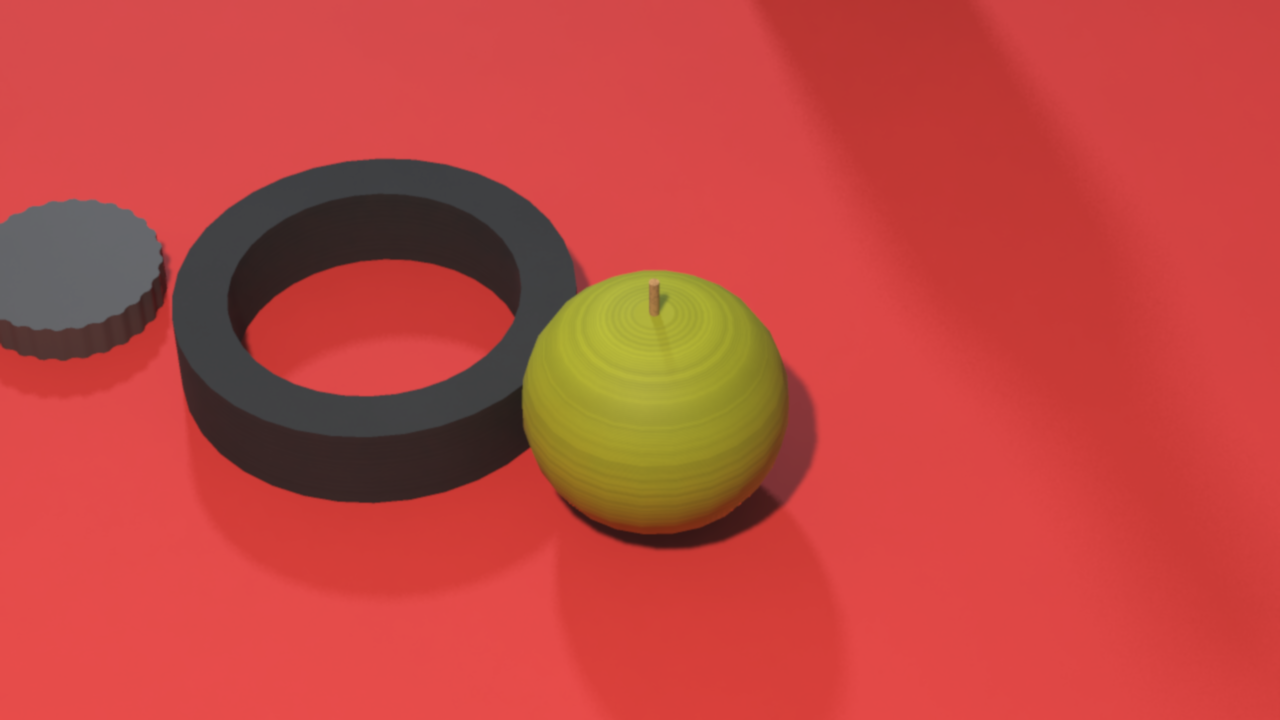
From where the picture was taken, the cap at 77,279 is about 0.880m away.
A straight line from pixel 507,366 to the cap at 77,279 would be 0.126m long.
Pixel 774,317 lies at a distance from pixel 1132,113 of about 0.132m.
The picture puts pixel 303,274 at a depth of 0.894m.
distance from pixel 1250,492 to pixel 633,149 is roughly 0.205m
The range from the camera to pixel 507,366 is 0.837m.
